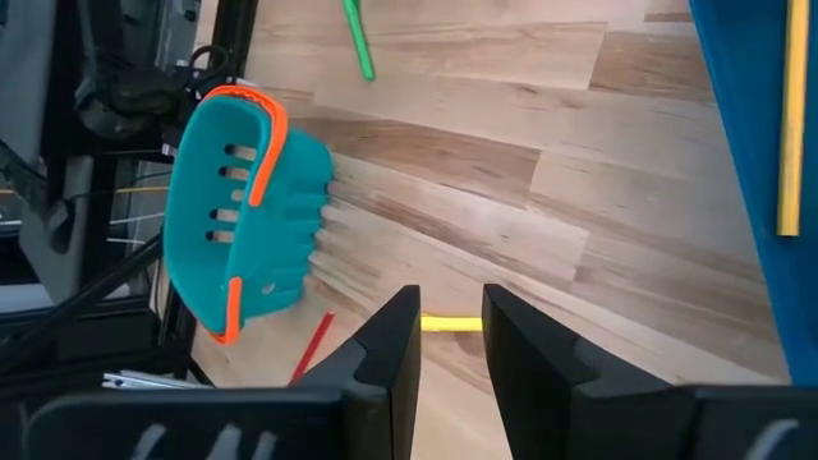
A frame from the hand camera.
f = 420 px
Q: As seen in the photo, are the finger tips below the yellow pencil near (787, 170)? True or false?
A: true
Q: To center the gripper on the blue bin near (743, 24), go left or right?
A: right
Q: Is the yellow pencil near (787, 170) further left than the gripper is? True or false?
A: false
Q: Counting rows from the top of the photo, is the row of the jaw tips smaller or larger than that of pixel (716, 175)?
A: larger
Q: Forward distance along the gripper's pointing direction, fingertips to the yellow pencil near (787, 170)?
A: 10.7 centimeters
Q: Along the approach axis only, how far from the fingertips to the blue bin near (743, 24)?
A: 15.1 centimeters
